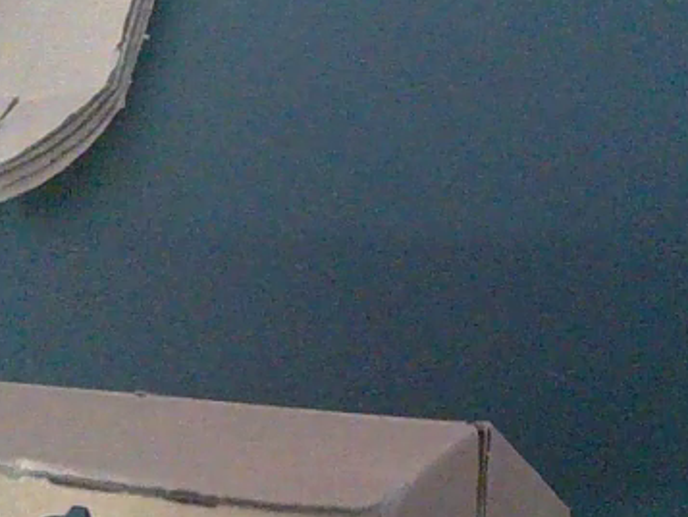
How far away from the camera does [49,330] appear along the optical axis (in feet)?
1.043

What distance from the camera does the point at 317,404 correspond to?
25.5 centimetres

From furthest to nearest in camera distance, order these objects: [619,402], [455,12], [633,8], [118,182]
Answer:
[118,182] → [455,12] → [633,8] → [619,402]

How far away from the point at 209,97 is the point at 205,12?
1.92 inches

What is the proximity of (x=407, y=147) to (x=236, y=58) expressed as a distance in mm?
99

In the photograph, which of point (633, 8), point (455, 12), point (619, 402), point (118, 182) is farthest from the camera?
point (118, 182)

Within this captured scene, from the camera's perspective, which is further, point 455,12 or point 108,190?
point 108,190

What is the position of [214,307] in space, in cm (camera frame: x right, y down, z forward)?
(-4.7, 1.9, 28.8)

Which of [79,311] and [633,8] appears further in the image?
[79,311]

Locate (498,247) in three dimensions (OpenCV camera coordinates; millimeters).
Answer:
(52, -3, 249)

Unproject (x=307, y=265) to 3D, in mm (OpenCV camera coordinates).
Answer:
(-13, 3, 278)

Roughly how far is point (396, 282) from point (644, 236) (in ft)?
0.275

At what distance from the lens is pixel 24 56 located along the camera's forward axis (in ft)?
1.251

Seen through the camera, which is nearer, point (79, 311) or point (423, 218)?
point (423, 218)

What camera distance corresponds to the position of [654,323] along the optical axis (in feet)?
0.716

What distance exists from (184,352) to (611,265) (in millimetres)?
157

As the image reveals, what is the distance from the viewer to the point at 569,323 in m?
0.229

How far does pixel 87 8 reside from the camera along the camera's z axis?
37.1 cm

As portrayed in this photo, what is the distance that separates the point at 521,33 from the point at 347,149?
7.8 centimetres

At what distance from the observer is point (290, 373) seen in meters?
0.264

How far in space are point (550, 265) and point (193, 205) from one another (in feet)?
0.485

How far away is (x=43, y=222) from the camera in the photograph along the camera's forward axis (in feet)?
1.128

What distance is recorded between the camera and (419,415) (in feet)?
0.781
